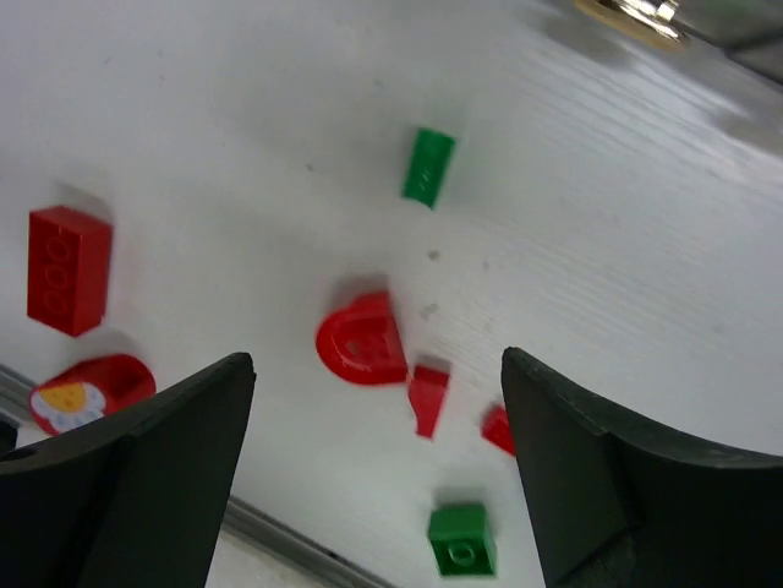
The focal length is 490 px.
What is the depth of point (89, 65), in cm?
22.9
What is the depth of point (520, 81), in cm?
19.3
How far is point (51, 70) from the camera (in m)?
0.23
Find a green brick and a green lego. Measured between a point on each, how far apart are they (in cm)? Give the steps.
Green brick: at (460, 535), depth ≈ 25.4 cm
Green lego: at (433, 147), depth ≈ 19.6 cm
Gap across the image ≈ 18.8 cm
Depth gap = 25.4 - 19.6 = 5.8 cm
Distance = √(gap across the image² + depth gap²) = √(18.8² + 5.8²) = 19.7 cm
